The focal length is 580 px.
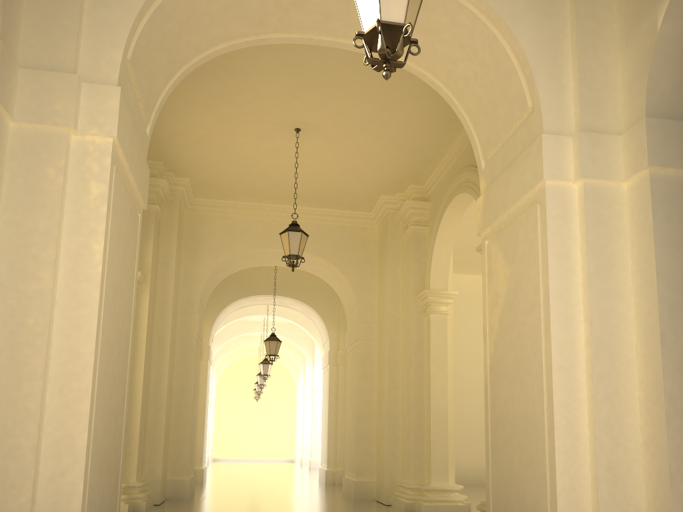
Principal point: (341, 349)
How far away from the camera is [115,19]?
4.67 m

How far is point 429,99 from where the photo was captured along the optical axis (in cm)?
912

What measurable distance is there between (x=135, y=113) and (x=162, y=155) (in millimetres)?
6235

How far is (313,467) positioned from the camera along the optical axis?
2611 cm

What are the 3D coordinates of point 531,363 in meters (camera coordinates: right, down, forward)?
(1.69, 0.13, 5.20)

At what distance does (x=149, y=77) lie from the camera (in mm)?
5455

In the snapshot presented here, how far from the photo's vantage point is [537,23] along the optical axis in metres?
5.33

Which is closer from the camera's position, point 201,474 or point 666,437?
point 666,437

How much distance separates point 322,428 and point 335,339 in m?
2.94

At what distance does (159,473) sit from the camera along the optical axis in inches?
445

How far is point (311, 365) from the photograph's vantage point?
2686 cm

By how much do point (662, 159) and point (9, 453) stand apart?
546cm

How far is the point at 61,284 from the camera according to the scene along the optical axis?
4.30 meters

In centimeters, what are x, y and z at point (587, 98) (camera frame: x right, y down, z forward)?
(218, -223, 518)

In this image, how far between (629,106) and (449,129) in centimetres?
520

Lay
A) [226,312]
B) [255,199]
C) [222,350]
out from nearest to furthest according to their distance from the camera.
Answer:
[255,199], [226,312], [222,350]

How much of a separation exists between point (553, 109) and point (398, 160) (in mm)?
6141

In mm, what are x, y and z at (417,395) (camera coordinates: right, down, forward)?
(1503, 924, 11594)

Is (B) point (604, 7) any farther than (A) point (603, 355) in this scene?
Yes

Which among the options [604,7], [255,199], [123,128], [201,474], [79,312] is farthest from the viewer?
[201,474]

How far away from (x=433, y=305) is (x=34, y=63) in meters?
8.38

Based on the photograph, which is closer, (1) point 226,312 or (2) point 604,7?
(2) point 604,7

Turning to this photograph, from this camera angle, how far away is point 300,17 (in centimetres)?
604
